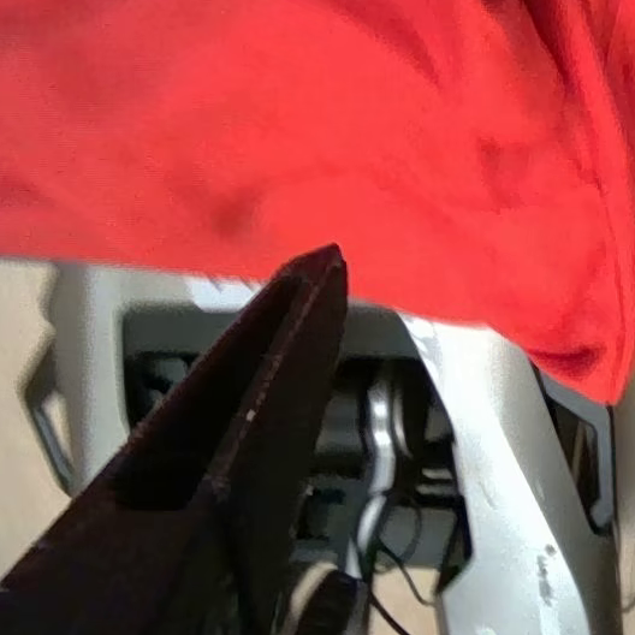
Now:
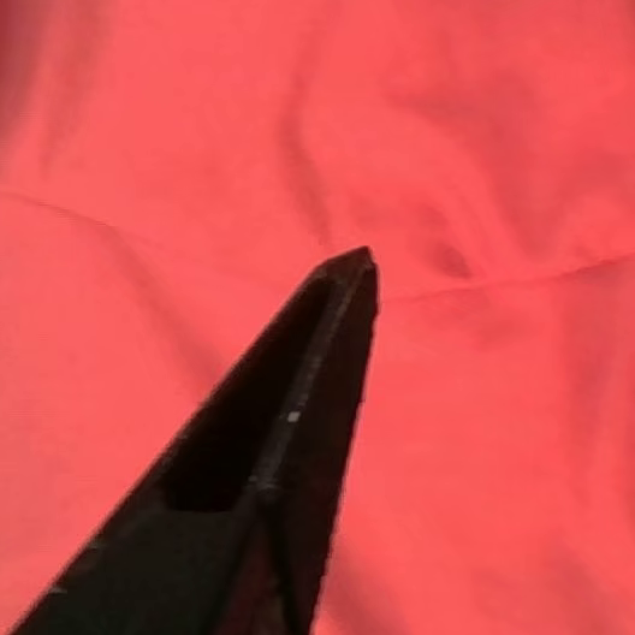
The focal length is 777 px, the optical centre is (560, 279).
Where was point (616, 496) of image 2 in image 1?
out of view
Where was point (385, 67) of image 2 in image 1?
out of view
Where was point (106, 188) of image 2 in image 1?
out of view
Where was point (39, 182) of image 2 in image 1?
out of view
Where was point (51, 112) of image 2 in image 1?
out of view
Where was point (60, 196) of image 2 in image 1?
out of view
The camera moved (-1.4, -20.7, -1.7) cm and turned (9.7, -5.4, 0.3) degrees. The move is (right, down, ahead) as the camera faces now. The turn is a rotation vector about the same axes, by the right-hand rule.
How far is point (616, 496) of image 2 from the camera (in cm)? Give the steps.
In image 1: out of view, so can't triangulate
Depth: about 18.4 cm
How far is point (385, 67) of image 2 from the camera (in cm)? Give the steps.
In image 1: out of view, so can't triangulate
Depth: about 17.6 cm
